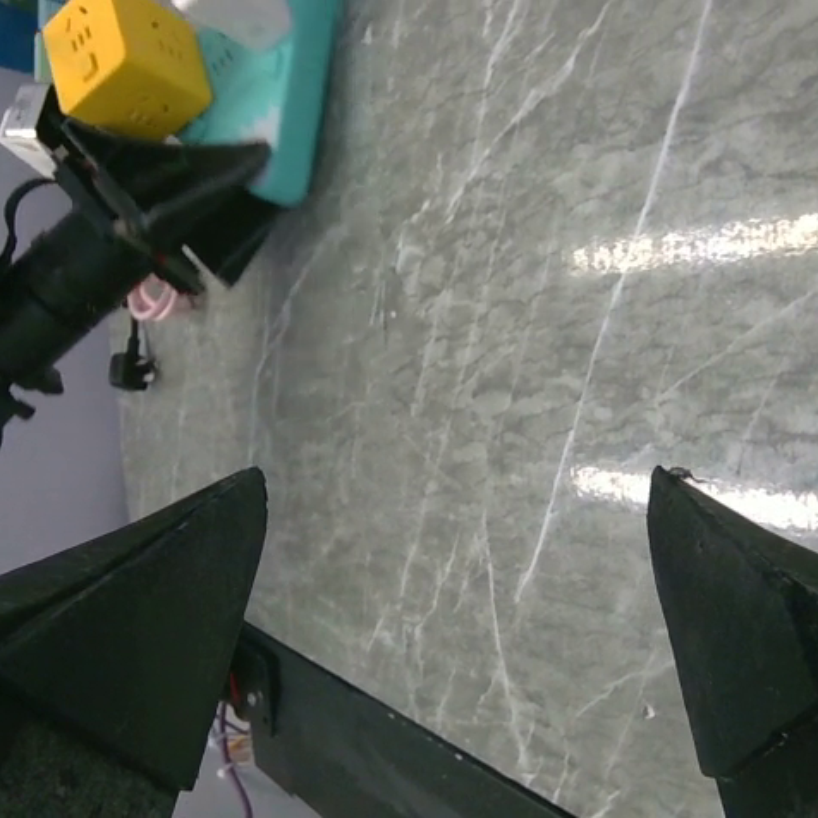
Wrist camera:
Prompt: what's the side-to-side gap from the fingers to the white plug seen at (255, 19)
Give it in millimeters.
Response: 121 mm to the left

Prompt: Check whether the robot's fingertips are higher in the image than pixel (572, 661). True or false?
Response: True

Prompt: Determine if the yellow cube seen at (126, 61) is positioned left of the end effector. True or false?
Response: True

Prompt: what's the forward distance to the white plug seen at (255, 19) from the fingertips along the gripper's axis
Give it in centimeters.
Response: 32.1 cm

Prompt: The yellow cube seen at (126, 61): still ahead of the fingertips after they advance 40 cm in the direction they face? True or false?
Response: False

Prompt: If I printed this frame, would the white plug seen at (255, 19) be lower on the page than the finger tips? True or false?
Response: False

